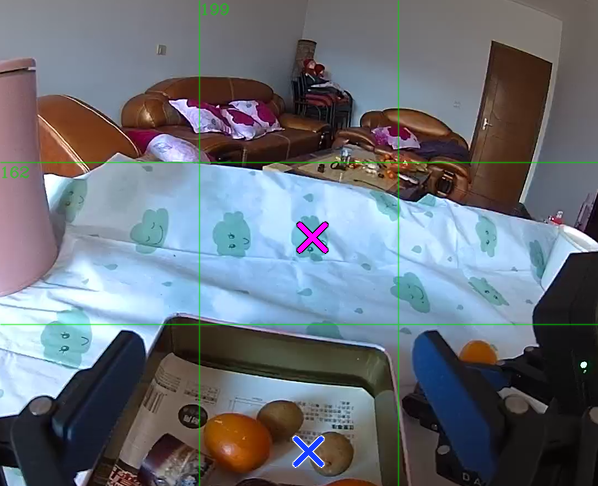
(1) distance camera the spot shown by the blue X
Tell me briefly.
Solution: Roughly 17.9 cm.
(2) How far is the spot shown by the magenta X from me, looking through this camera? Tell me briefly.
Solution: I'd say 40.4 cm.
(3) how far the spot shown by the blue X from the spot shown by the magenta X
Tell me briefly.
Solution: It's about 26.2 cm.
